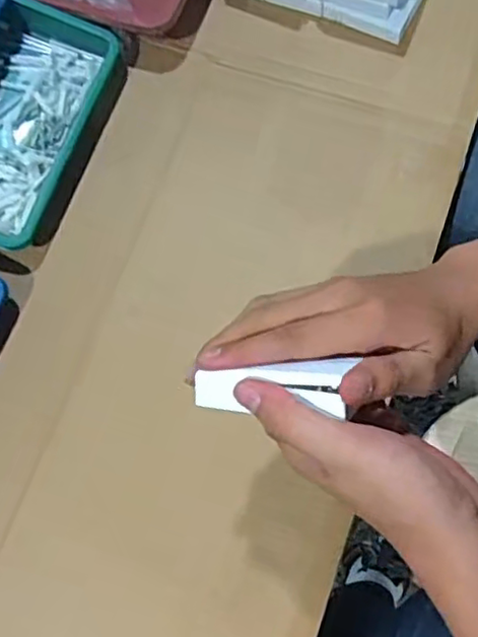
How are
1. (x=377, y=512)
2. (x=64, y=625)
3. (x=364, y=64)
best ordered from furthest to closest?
(x=364, y=64) > (x=64, y=625) > (x=377, y=512)

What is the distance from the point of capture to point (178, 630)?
0.555m

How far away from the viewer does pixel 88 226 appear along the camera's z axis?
63.3 centimetres

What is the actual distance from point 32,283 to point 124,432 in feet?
0.538

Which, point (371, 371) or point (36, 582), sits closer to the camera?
point (371, 371)

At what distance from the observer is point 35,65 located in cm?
64.8

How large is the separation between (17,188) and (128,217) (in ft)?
0.339

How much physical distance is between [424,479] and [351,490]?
35mm

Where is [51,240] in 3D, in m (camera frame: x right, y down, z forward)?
(-0.176, -0.075, 0.629)

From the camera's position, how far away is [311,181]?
2.054 ft

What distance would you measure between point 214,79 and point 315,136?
118 millimetres

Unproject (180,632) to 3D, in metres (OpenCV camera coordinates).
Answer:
(-0.047, 0.258, 0.554)

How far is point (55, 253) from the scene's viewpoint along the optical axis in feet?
2.069

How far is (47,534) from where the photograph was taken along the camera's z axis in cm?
59.2

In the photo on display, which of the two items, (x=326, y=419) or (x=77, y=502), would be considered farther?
(x=77, y=502)

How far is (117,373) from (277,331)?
1.068 feet

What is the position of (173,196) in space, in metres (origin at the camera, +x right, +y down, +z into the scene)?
(-0.063, -0.121, 0.638)

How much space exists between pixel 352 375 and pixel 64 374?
387 millimetres

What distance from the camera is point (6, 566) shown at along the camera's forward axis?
1.892 feet

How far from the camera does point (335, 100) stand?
2.059 ft

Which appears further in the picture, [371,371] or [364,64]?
[364,64]

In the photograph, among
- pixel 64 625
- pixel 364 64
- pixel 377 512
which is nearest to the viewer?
pixel 377 512

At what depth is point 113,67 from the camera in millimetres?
651
